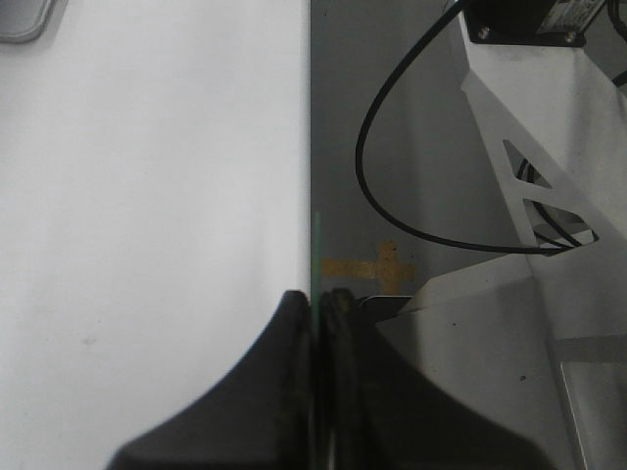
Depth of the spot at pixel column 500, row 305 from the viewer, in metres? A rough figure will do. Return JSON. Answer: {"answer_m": 0.57}
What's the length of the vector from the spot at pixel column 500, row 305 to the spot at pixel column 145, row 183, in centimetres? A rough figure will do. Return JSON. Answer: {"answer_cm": 44}
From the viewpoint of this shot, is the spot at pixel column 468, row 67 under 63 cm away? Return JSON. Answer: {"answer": true}
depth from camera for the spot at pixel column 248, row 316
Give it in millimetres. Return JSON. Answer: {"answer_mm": 257}
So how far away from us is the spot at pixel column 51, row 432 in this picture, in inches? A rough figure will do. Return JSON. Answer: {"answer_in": 9}
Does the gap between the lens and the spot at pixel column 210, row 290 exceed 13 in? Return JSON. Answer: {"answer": false}
